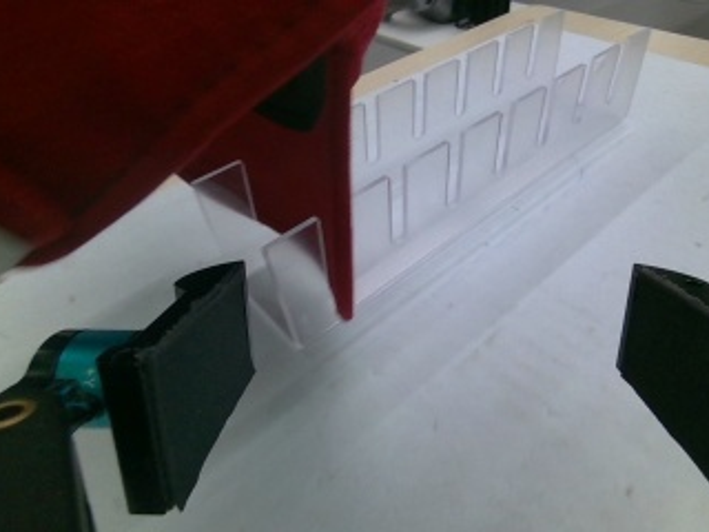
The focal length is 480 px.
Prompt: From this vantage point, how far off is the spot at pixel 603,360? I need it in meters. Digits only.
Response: 0.221

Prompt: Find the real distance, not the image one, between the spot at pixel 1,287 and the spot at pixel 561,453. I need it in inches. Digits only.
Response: 12.7

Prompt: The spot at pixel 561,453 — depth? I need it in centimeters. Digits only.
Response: 19.0

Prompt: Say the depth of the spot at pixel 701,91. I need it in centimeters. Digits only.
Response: 41.0

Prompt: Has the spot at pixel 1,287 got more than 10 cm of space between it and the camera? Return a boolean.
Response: True

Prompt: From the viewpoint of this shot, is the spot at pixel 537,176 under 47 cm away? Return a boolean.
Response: True

